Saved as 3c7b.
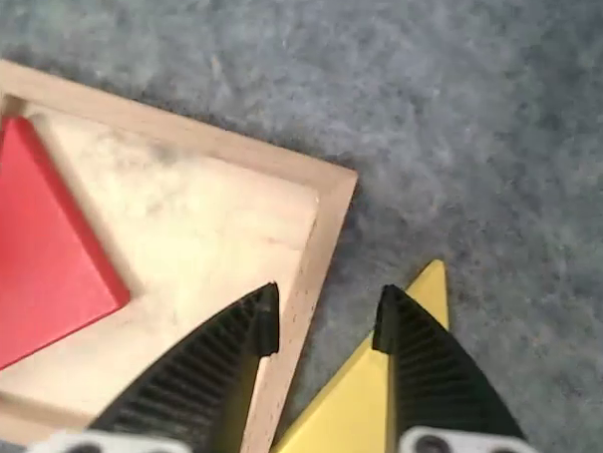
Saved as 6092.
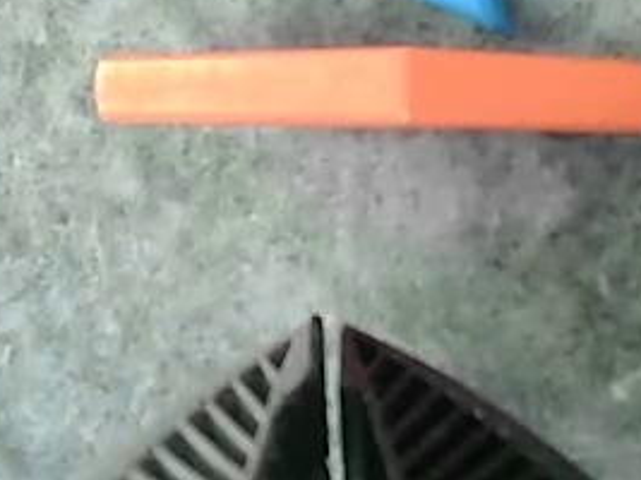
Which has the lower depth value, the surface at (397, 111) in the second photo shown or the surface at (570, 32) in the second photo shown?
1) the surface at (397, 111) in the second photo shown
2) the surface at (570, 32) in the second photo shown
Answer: 1
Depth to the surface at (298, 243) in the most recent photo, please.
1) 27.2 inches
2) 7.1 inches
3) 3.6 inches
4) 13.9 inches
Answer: 2
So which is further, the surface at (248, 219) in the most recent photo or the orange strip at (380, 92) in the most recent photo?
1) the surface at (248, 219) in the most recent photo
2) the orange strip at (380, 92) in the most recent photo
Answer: 1
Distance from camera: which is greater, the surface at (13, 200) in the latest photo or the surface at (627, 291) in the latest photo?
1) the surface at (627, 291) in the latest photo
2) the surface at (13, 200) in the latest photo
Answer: 2
